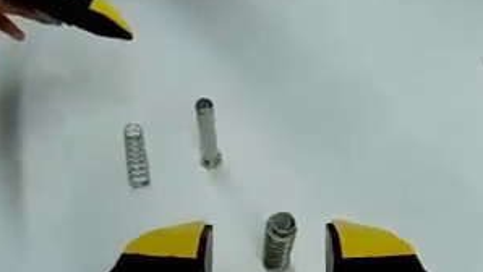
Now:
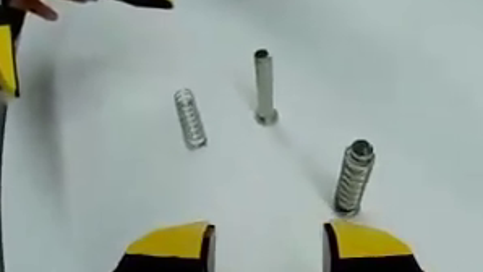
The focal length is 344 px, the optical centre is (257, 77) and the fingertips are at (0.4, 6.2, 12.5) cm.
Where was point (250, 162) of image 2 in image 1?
[189, 207]
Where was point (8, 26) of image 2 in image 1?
out of view
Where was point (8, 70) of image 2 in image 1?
out of view
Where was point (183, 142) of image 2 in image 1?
[127, 180]
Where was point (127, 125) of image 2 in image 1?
[80, 154]
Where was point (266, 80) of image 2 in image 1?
[208, 129]
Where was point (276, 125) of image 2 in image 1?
[220, 169]
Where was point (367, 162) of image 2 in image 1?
[288, 234]
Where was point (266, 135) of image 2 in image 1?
[209, 178]
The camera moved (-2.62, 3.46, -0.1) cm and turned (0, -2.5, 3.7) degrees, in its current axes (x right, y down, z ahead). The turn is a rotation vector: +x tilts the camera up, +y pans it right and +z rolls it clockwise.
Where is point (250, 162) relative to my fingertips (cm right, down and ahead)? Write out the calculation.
In image 1: (189, 207)
Lens distortion: too large to triangulate
Depth by eye ≈ 22.4 cm
Right of the camera ≈ -0.5 cm
Down from the camera ≈ 5.7 cm
From the fingertips = (right, down, depth) - fingertips = (-0.5, 5.7, 22.4) - (0.4, 6.2, 12.5) = (-0.9, -0.5, 9.9) cm
Between the fingers? no
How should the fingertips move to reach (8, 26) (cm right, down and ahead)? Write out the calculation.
In image 1: out of view, so can't triangulate
Depth by eye ≈ 18.6 cm
Right of the camera ≈ -16.8 cm
Down from the camera ≈ -3.4 cm
From the fingertips = (right, down, depth) - fingertips = (-16.8, -3.4, 18.6) - (0.4, 6.2, 12.5) = (-17.2, -9.6, 6.1) cm
Between the fingers? no
